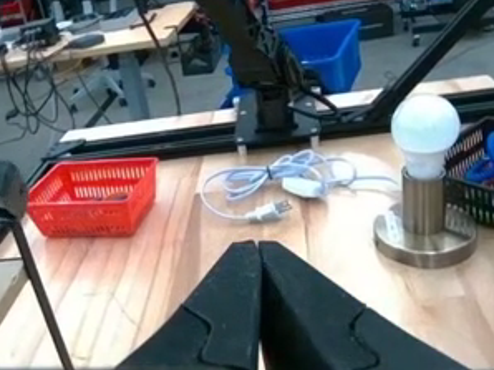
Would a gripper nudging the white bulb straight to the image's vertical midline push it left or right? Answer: Left.
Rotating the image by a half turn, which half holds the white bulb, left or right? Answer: Left.
